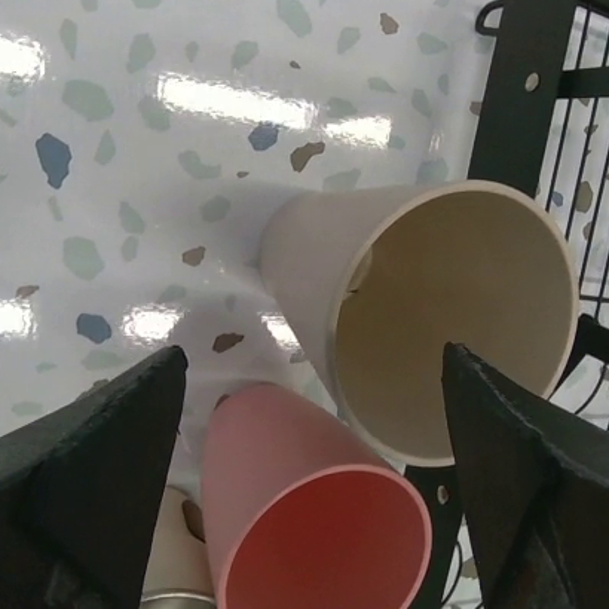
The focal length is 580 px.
> In the camera image, which side of the beige cup at (382, 275) is the gripper on: left or right?
left
> Which direction in the image, down or up, should the beige cup at (382, 275) be moved toward the pink cup at (315, 526)?
down
